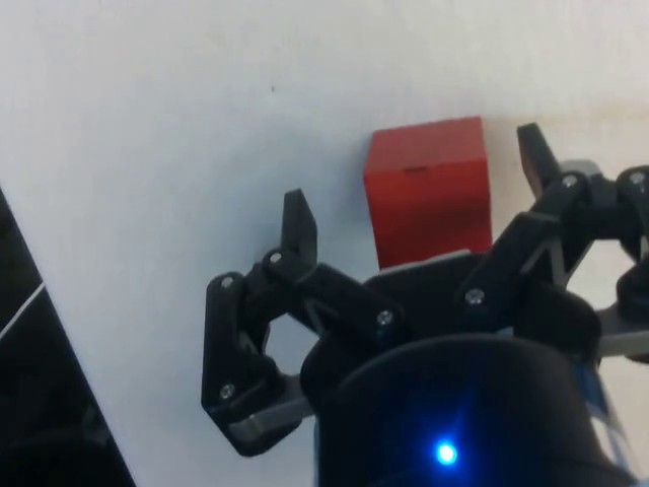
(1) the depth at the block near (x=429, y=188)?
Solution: 9.7 inches
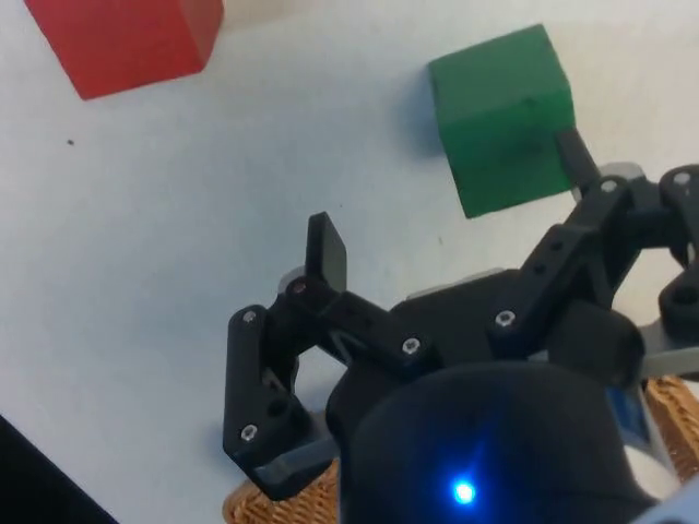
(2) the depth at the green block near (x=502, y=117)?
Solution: 9.6 inches
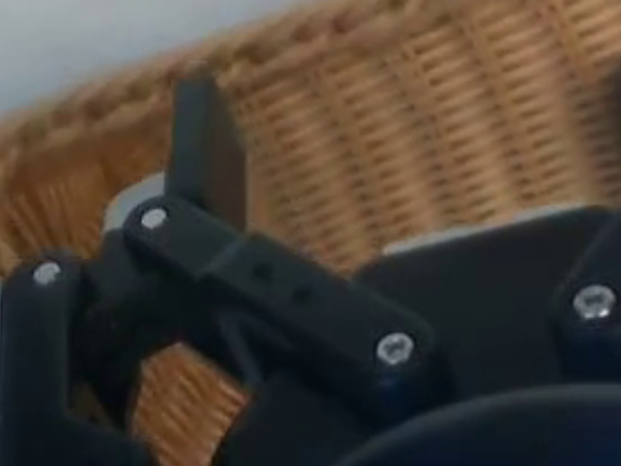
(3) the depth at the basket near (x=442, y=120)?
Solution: 16.7 inches
